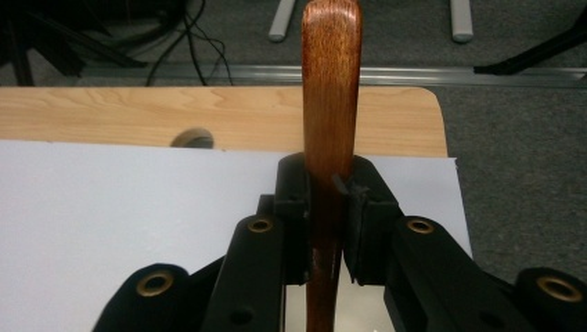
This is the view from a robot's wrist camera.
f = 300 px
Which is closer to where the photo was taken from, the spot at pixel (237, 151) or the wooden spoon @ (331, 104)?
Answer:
Closer: the wooden spoon @ (331, 104)
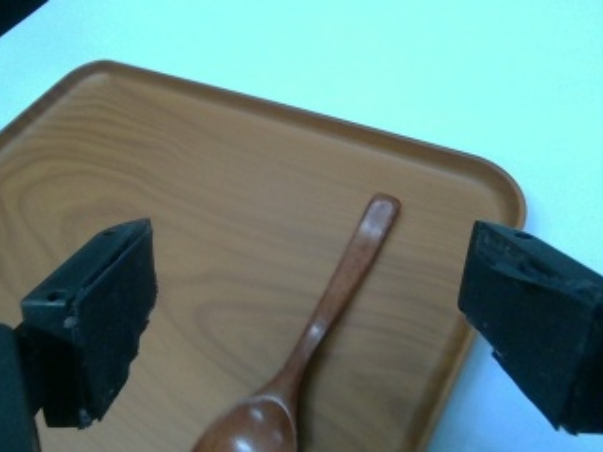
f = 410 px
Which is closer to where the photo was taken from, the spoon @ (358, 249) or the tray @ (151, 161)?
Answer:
Closer: the spoon
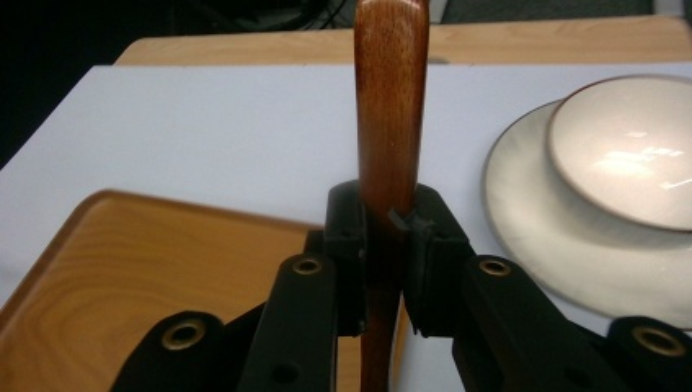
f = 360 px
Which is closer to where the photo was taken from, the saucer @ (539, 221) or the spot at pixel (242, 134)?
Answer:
Closer: the saucer @ (539, 221)
